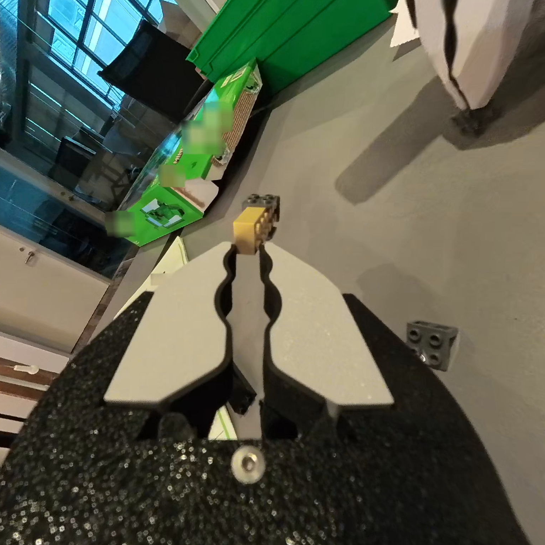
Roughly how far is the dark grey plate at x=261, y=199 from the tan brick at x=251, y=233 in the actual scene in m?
0.035 meters
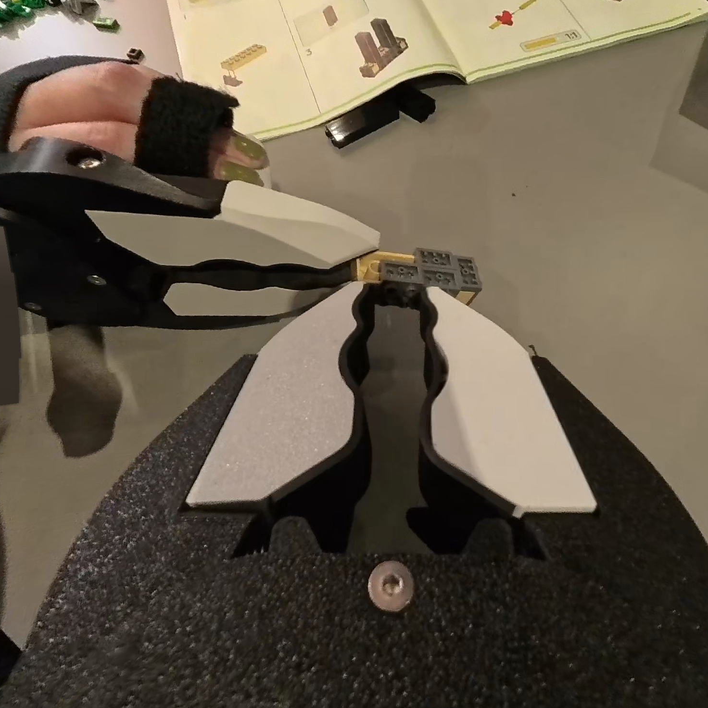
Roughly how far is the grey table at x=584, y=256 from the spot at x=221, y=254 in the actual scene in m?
0.196 meters
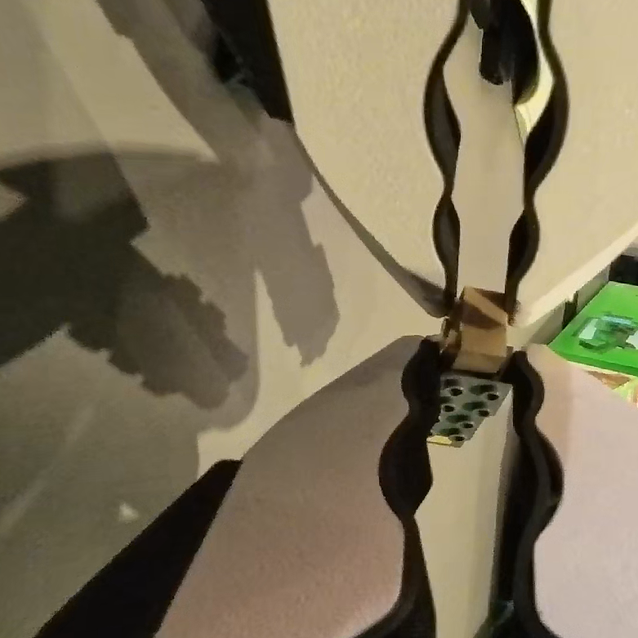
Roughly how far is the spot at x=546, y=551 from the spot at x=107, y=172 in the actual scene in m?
0.103 meters
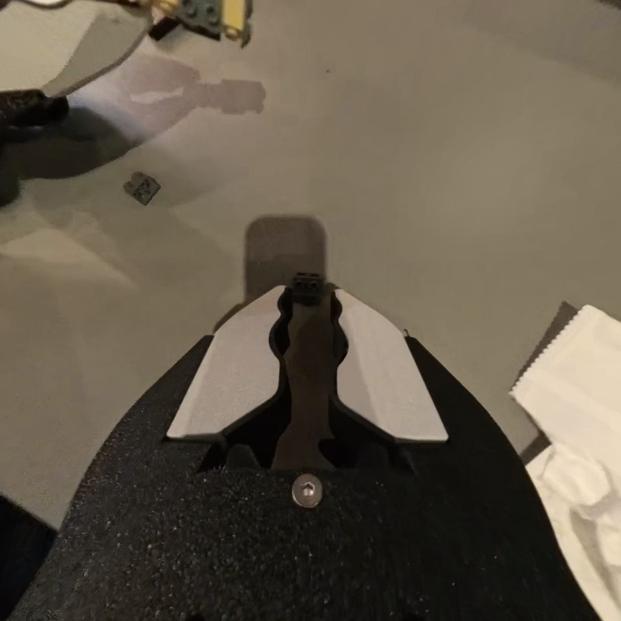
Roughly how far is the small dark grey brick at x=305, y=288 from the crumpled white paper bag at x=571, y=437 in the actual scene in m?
0.157 meters
